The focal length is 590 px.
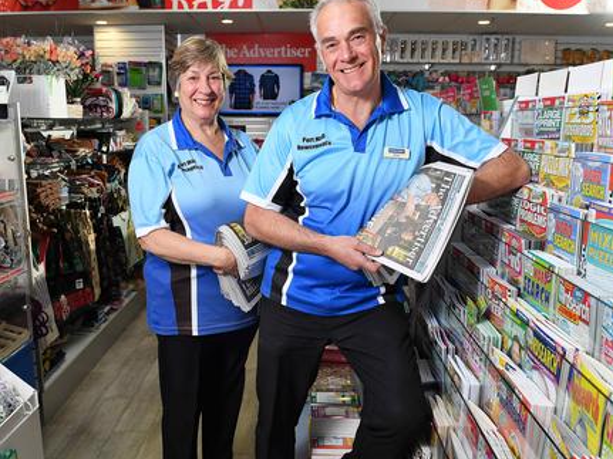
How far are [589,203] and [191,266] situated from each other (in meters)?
1.31

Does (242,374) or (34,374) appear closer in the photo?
(242,374)

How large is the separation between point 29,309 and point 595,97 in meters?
2.81

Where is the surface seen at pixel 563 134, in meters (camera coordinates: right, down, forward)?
(0.73, -0.27, 1.71)

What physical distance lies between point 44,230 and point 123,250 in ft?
3.77

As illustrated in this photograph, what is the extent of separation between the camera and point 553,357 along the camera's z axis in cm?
153

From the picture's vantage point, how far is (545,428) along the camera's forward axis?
1.51m

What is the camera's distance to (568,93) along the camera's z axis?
1.76 m

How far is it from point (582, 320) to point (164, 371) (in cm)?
144

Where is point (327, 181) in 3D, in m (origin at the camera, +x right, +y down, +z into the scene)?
(0.07, -0.15, 1.85)

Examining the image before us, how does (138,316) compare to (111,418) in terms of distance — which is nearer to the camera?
(111,418)

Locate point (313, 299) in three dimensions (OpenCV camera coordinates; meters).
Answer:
(0.02, 0.23, 1.96)

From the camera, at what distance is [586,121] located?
1595 mm

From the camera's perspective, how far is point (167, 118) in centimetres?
750

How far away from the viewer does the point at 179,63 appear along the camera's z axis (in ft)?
6.96

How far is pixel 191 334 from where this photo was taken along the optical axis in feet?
7.07

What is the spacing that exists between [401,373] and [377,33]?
1094 millimetres

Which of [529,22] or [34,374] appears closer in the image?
[34,374]

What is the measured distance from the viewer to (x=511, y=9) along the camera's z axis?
6.41 metres

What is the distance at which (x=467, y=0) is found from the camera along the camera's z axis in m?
6.42

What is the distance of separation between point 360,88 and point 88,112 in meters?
3.62

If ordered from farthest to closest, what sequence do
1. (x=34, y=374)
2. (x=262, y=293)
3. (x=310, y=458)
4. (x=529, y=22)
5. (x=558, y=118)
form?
(x=529, y=22), (x=34, y=374), (x=310, y=458), (x=262, y=293), (x=558, y=118)

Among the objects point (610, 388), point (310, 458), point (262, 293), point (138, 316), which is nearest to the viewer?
point (610, 388)
